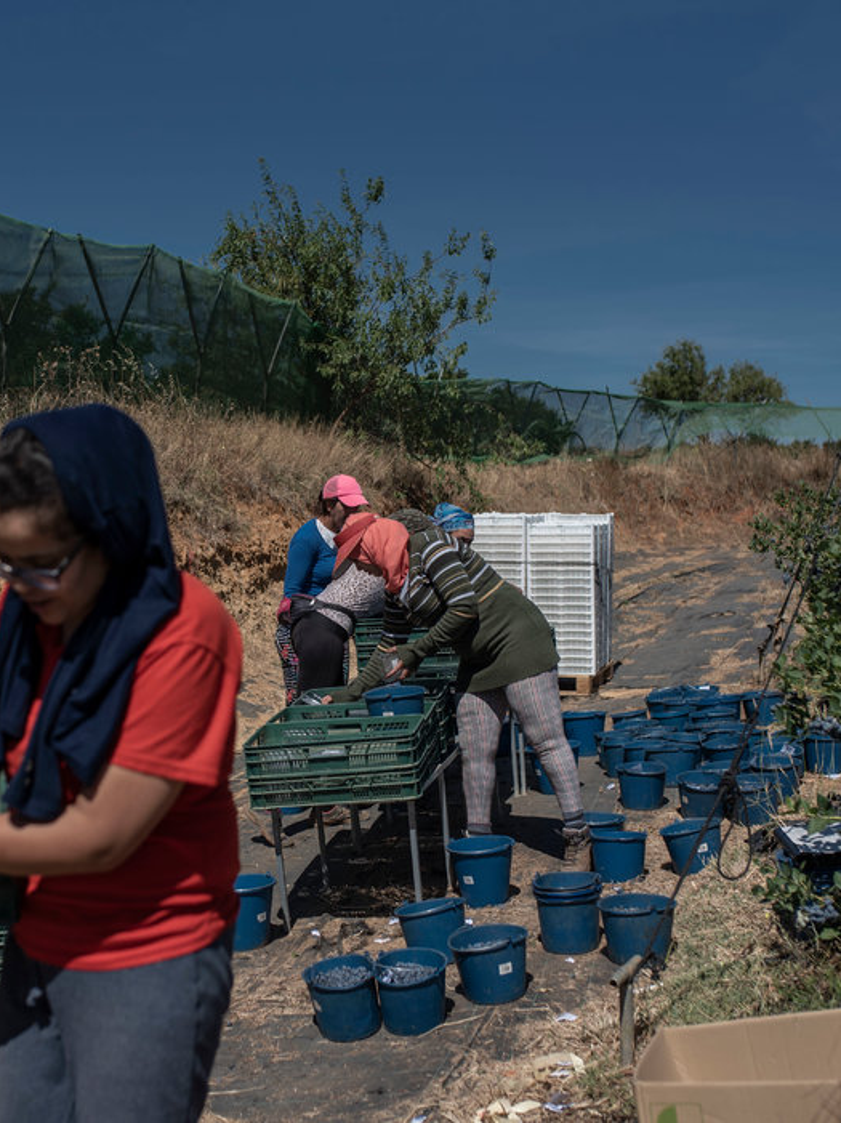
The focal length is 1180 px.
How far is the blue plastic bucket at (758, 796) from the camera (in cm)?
619.1
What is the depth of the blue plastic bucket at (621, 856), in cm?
576.2
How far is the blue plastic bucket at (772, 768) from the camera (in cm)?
646.5
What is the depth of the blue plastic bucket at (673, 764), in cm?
759.8
